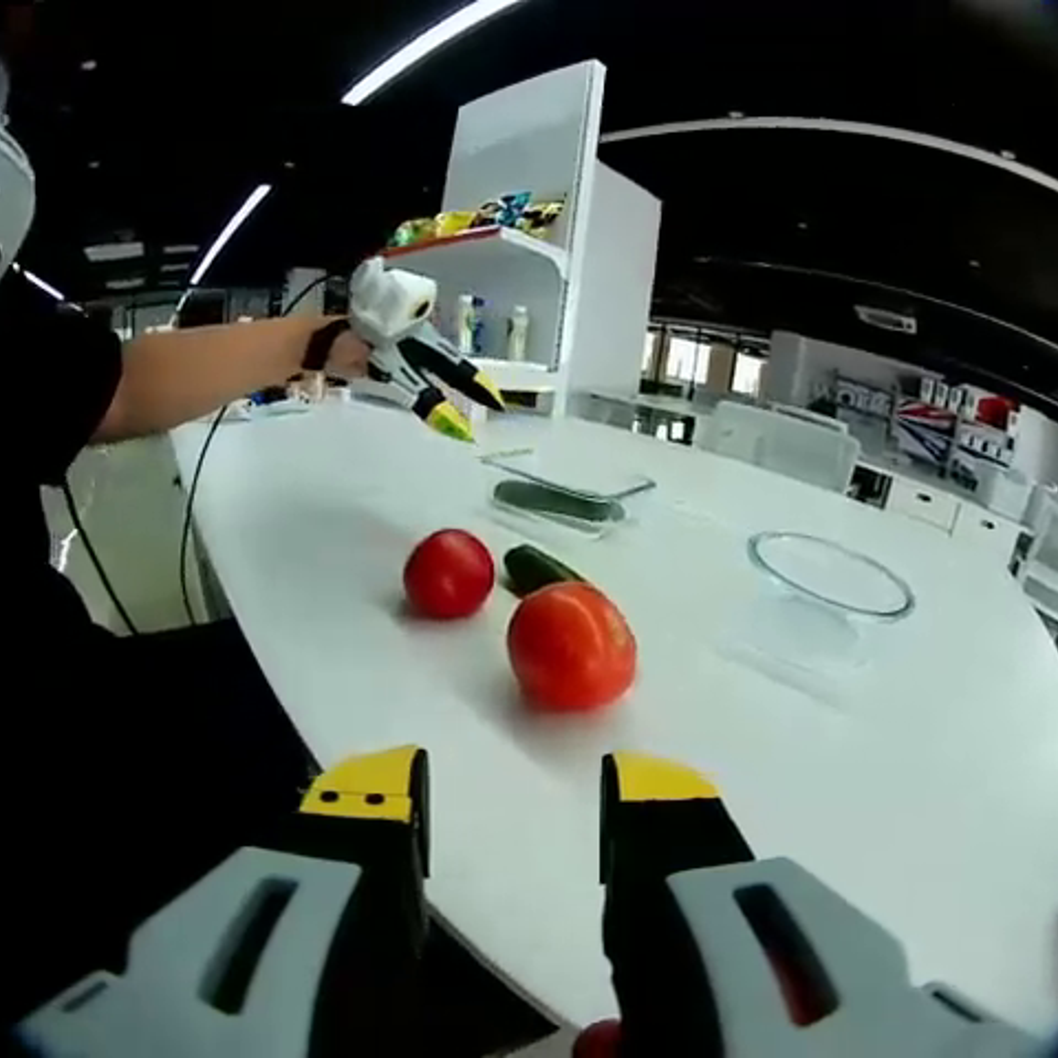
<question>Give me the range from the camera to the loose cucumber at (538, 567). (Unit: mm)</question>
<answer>about 386 mm</answer>
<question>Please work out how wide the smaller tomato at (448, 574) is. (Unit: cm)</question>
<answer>about 6.8 cm</answer>
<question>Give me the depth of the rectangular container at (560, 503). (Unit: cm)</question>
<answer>about 54.5 cm</answer>
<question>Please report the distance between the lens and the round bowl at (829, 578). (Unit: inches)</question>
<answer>about 16.1 in</answer>
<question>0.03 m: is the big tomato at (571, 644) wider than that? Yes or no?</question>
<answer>yes</answer>
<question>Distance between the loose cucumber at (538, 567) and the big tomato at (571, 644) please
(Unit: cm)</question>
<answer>about 15.0 cm</answer>
